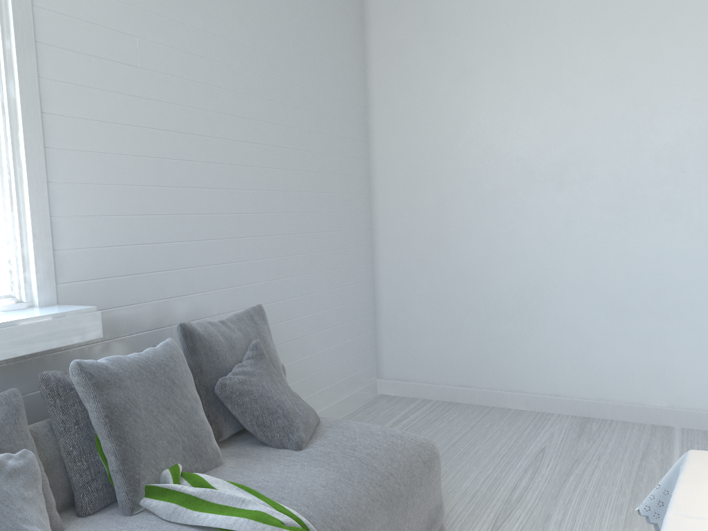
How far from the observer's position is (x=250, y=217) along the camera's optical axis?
3877mm

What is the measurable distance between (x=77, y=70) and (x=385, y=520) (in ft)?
7.80

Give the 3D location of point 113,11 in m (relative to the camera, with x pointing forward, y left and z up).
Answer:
(2.95, 1.16, 1.28)

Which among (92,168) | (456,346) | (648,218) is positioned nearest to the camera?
(92,168)

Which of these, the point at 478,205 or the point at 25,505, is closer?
the point at 25,505

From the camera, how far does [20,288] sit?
2593 mm

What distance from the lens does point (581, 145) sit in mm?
4437

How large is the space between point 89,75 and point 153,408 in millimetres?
1583

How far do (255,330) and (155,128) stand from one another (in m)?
1.17

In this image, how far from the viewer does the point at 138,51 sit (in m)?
3.08

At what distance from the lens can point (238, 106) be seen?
3762 millimetres

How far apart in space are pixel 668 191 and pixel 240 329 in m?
3.06

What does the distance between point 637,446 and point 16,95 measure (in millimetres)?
3989

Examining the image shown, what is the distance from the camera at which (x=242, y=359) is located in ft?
9.85

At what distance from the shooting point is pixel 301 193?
4.38m

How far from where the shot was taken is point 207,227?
11.6ft

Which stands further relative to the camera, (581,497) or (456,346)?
(456,346)

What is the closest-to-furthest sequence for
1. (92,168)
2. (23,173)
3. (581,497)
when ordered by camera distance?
(23,173), (92,168), (581,497)

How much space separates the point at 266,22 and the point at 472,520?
325 cm

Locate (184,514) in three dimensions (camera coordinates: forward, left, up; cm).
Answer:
(210, 58, -81)

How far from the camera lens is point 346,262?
16.3ft

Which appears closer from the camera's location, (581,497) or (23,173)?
(23,173)

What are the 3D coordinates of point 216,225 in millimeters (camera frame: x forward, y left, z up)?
(3600, 806, 299)
